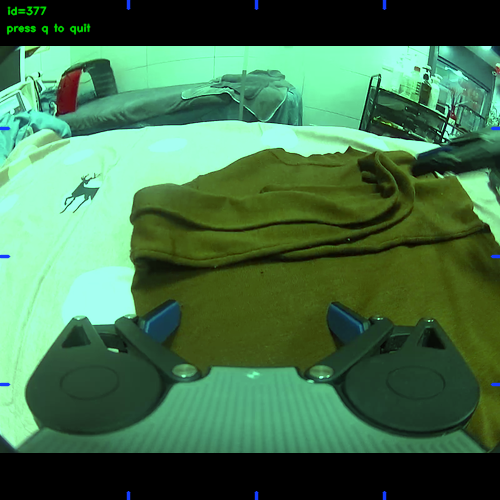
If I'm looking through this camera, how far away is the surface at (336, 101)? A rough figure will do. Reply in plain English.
From the lens, the surface at (336, 101) is about 110 centimetres away.
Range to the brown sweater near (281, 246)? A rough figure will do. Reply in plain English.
The brown sweater near (281, 246) is at a depth of 17 centimetres.
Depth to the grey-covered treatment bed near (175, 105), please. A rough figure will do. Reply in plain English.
From the lens, the grey-covered treatment bed near (175, 105) is about 71 centimetres away.
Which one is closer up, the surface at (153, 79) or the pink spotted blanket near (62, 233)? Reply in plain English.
Between the pink spotted blanket near (62, 233) and the surface at (153, 79), the nearer to the camera turns out to be the pink spotted blanket near (62, 233).
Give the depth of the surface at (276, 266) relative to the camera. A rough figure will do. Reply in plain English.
The depth of the surface at (276, 266) is 17 centimetres.
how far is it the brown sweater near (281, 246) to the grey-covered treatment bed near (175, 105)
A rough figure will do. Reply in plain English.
The vector from the brown sweater near (281, 246) to the grey-covered treatment bed near (175, 105) has a length of 81 centimetres.
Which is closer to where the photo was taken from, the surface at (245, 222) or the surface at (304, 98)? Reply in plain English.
Of the surface at (245, 222) and the surface at (304, 98), the shallower in depth is the surface at (245, 222).
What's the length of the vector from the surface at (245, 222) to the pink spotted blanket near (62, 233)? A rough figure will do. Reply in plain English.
The distance of the surface at (245, 222) from the pink spotted blanket near (62, 233) is about 20 centimetres.
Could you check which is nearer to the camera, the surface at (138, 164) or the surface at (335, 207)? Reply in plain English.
In this photo, of the surface at (138, 164) and the surface at (335, 207), the one closer to the camera is the surface at (335, 207).
